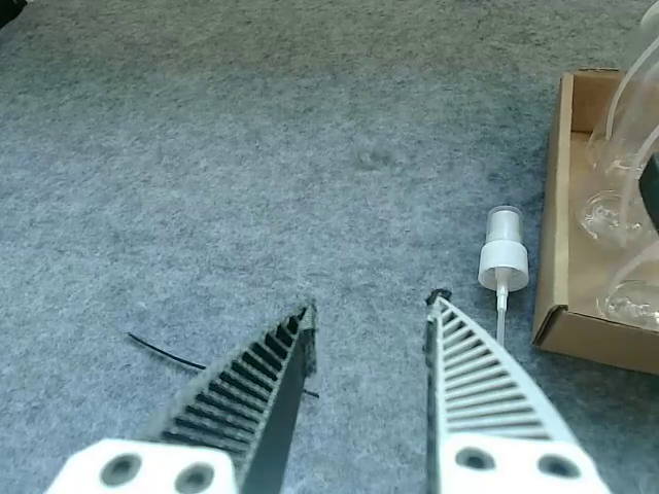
Q1. Order the spot at pixel 541,263 and the spot at pixel 596,64 by distance to the camera: which is closest?
A1. It's the spot at pixel 541,263.

Q2. camera to the spot at pixel 549,115 distance pls
A2. The spot at pixel 549,115 sits about 29.9 cm away.

Q3. Estimate the depth separation of the spot at pixel 16,104 relative to the spot at pixel 643,84.
A3. Approximately 16.5 cm.

Q4. How far back from the lens is the spot at pixel 445,473?
A4. About 7.2 cm from the camera.

Q5. From where this photo was taken, how far away is the spot at pixel 551,223?
A5. The spot at pixel 551,223 sits about 21.7 cm away.

Q6. Could you tell me how far apart the spot at pixel 445,473 and the spot at pixel 16,104 really are?
A6. It's about 45.1 cm.

